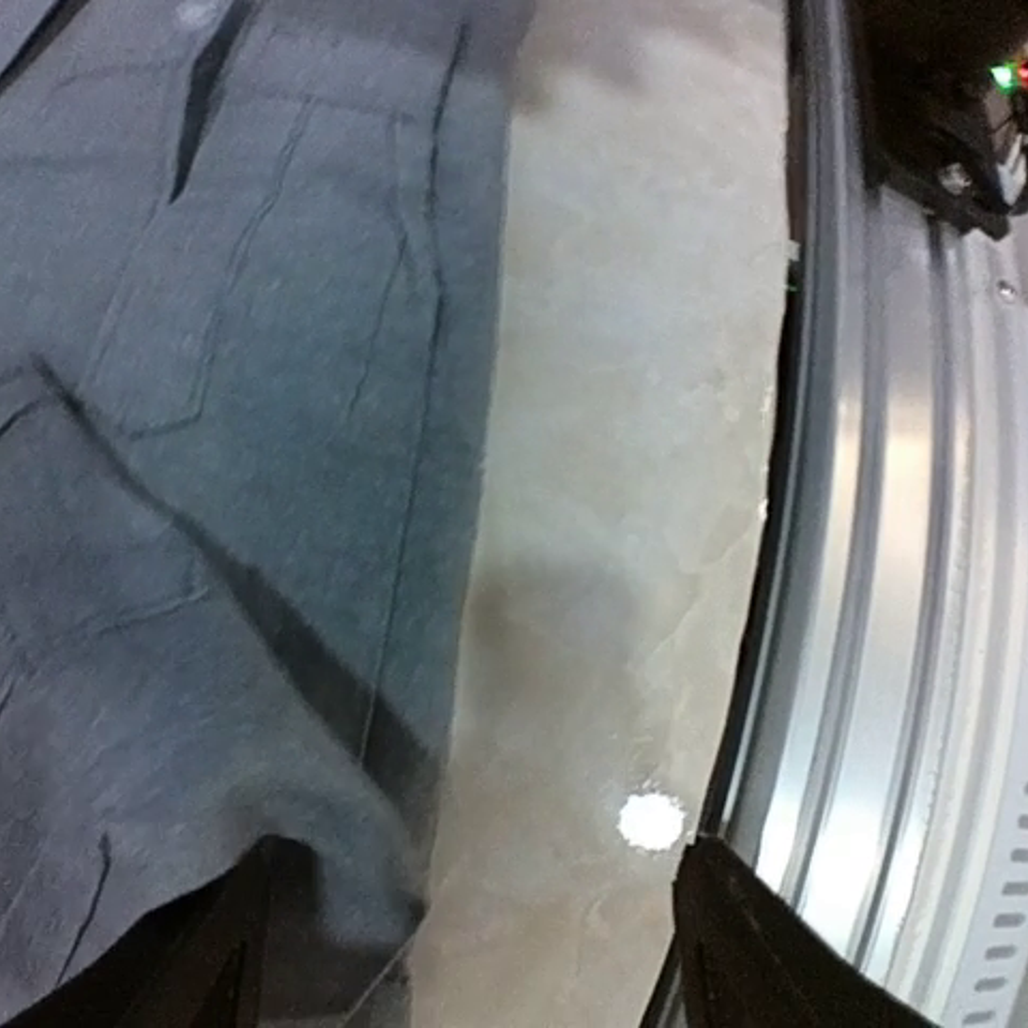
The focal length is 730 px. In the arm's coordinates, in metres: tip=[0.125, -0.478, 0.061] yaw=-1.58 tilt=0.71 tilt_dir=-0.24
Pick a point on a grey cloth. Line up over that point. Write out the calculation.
Grey cloth: at (223, 213)
Where the gripper would land: (423, 816)
Offset right in the picture ≈ -0.052 m
Offset up in the picture ≈ 0.137 m
Picture right, in the arm's axes = (cos(yaw), sin(yaw)) = (cos(-1.58), sin(-1.58)) = (-0.009, -1.000)
Picture up, in the arm's axes = (-sin(yaw), cos(yaw)) = (1.000, -0.009)
Move = offset right × picture right + offset up × picture up = -0.052 × (-0.009, -1.000) + 0.137 × (1.000, -0.009) = (0.137, 0.051) m
New position = tip + move = (0.125, -0.478) + (0.137, 0.051) = (0.262, -0.427) m
Distance to move = √(0.137² + 0.051²) = 0.146 m
Already lined up (within 0.02 m)? 0.146 ≥ 0.02, so no
